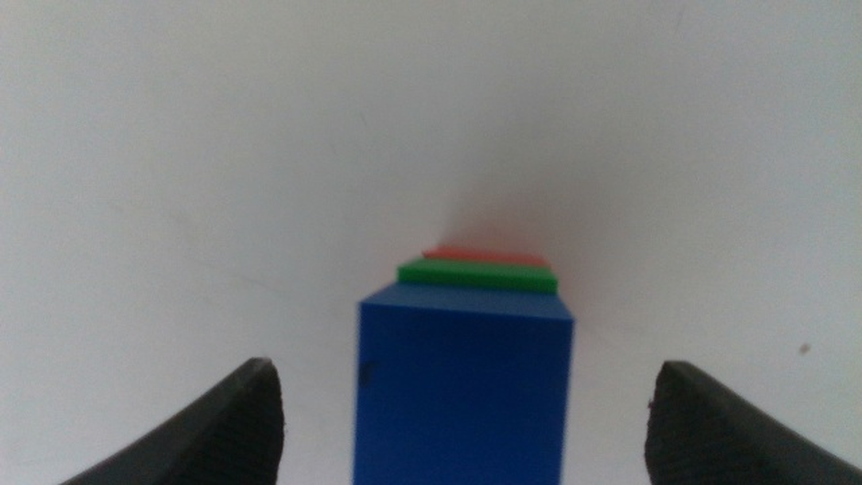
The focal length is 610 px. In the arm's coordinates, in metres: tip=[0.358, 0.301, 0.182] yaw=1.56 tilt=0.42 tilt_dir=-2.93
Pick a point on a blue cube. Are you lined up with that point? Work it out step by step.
Blue cube: at (465, 348)
Going straight down, the gripper lands at: (465, 386)
Gap right in the image: about 0.000 m
Gap up in the image: about 0.009 m
Image right, in the arm's axes = (cos(yaw), sin(yaw)) = (cos(1.56), sin(1.56)) = (0.011, 1.000)
Image up, in the arm's axes = (-sin(yaw), cos(yaw)) = (-1.000, 0.011)
Move = gap right * image right + gap up * image up = 0.000 * (0.011, 1.000) + 0.009 * (-1.000, 0.011) = (-0.009, 0.000) m
New position = tip + move = (0.358, 0.301) + (-0.009, 0.000) = (0.349, 0.301) m
Distance to move = sqrt((-0.009)^2 + 0.000^2) = 0.009 m
Lined up (within 0.02 m)? 0.009 < 0.02, so yes
